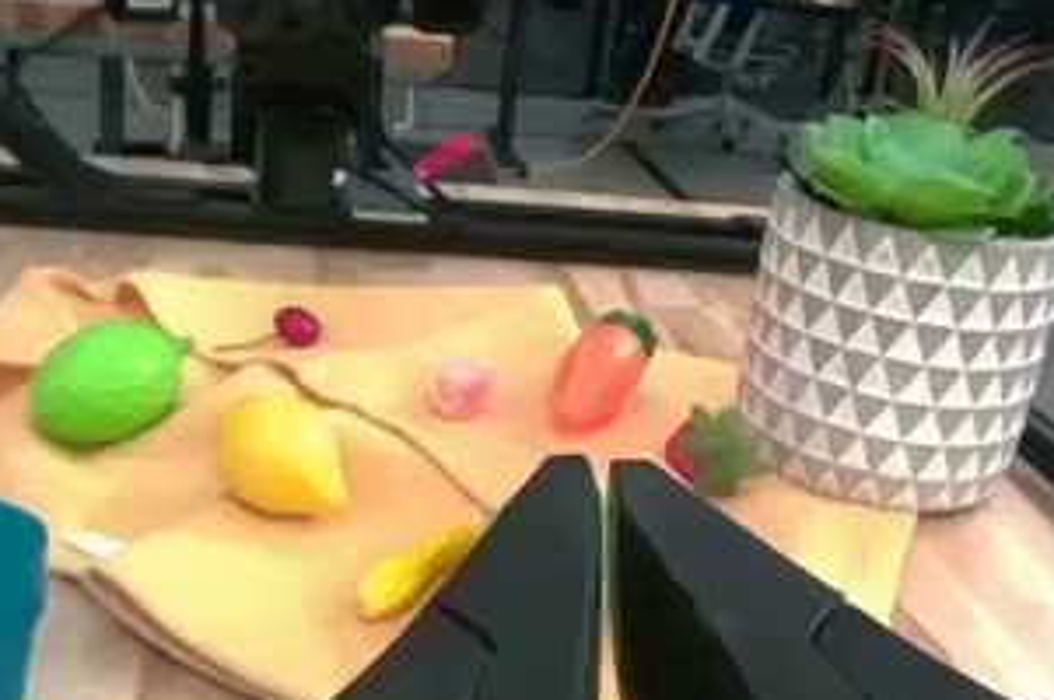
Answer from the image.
[request] If the green textured ball at pixel (110, 379) is handed over to where the orange carrot at pixel (607, 362) sits, which way does it travel in the image, right or left?
[reply] right
[request] A list of the two items meant to run from left to right was accidentally written right to left. Which item heads that mistaken list, the green textured ball at pixel (110, 379) or the orange carrot at pixel (607, 362)?
[reply] the orange carrot
